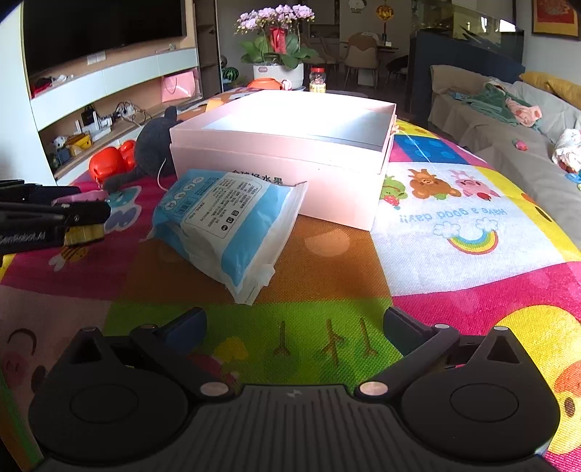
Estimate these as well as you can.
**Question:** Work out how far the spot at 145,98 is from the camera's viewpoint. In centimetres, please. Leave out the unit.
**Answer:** 190.5

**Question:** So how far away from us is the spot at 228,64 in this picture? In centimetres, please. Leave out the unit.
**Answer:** 285.5

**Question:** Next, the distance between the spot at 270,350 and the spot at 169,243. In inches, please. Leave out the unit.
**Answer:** 4.3

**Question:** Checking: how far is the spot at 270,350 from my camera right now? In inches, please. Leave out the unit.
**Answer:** 5.5

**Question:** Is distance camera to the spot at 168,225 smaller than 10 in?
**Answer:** yes

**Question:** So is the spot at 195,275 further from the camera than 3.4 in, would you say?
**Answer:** yes

